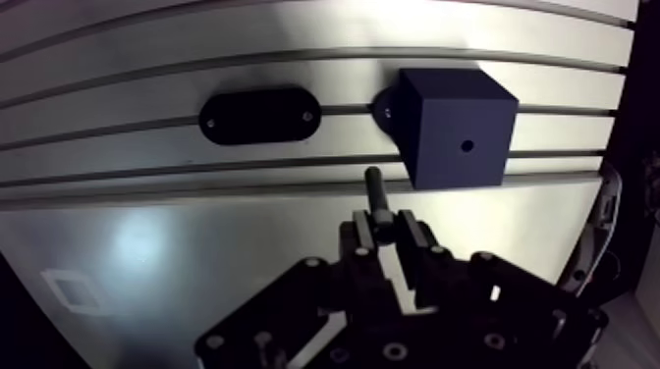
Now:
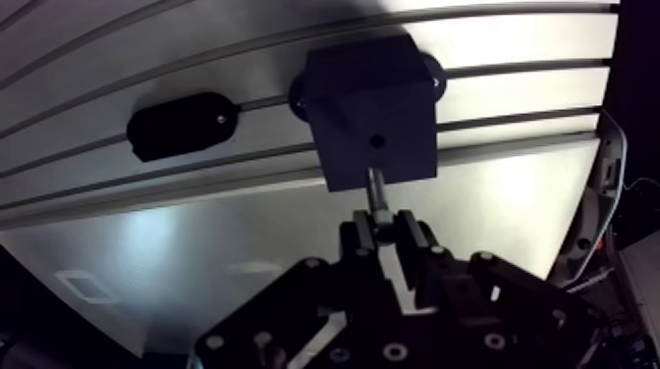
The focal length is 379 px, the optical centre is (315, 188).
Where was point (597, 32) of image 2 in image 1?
[609, 88]
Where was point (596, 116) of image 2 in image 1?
[600, 158]
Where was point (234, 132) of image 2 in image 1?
[314, 133]
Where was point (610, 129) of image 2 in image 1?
[608, 171]
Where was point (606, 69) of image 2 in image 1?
[612, 119]
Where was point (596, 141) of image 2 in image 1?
[599, 180]
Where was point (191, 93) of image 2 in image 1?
[279, 87]
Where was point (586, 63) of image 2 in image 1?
[598, 112]
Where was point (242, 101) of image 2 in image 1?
[327, 104]
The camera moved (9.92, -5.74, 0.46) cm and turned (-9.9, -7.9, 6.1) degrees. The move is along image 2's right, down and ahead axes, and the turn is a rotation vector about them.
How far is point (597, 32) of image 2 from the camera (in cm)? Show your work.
In image 1: (609, 88)
Lens distortion: too large to triangulate
Depth by eye ≈ 22.0 cm
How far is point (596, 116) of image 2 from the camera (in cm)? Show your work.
In image 1: (600, 158)
Lens distortion: too large to triangulate
Depth by eye ≈ 27.5 cm
